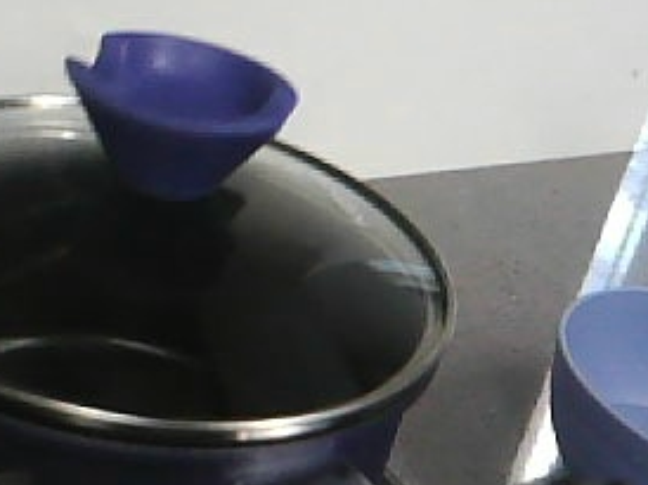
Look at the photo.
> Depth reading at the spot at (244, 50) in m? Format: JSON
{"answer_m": 0.633}
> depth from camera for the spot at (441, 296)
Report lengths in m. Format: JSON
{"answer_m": 0.316}
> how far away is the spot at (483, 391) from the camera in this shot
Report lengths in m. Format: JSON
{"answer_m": 0.563}
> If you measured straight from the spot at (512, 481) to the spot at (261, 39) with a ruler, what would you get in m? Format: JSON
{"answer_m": 0.276}
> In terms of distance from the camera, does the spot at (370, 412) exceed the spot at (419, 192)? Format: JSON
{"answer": false}
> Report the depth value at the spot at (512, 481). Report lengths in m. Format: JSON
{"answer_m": 0.507}
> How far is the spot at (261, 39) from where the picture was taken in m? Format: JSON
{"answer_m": 0.637}
